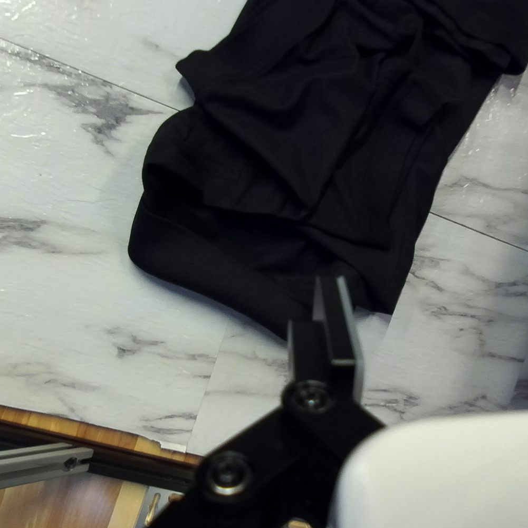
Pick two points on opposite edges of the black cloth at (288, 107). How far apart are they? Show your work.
Physical size: about 24.2 cm
Endpoints: (185, 58), (437, 179)
Size in the image = sqrt((437 - 185)^2 + (179 - 58)^2) = 280 px
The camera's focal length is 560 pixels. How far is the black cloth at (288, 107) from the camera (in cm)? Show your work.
Depth = focal length * physical size / size in the image = 560 * 24.2 / 280 = 48.4 cm
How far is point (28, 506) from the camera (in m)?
0.466
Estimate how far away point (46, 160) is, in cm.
43.3
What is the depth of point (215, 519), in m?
0.088
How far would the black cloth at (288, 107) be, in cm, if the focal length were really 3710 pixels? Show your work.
Depth = focal length * physical size / size in the image = 3710 * 24.2 / 280 = 320.6 cm
